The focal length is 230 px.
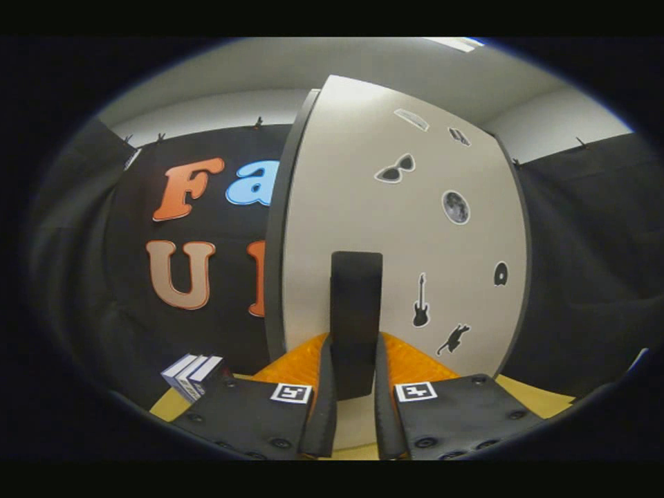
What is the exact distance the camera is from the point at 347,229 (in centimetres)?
20.4

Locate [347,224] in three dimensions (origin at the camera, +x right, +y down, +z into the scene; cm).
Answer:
(1.4, -2.6, 20.5)

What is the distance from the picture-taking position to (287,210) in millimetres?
195

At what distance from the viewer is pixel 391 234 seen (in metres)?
0.215

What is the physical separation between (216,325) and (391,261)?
759 mm

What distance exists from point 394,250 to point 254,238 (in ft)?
2.131

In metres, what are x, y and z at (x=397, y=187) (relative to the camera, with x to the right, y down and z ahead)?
(0.068, -0.075, 0.225)

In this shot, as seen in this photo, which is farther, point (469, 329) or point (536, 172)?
point (536, 172)

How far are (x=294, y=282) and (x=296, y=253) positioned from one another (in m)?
0.028

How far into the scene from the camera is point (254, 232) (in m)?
0.771

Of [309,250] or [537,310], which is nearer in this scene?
[309,250]

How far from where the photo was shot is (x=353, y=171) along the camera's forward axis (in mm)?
215

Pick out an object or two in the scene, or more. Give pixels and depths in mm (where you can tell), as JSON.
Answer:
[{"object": "yellow tabletop", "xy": [532, 395]}, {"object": "black upright handle", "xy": [355, 305], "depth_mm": 138}, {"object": "tall white cabinet door", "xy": [391, 228], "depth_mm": 216}]

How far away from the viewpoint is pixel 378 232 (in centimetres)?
21.2

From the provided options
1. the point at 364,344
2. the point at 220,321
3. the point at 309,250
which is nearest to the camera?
the point at 364,344

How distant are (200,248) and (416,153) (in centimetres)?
77.9

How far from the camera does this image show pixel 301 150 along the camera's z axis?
0.205 metres

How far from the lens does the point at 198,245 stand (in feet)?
2.415
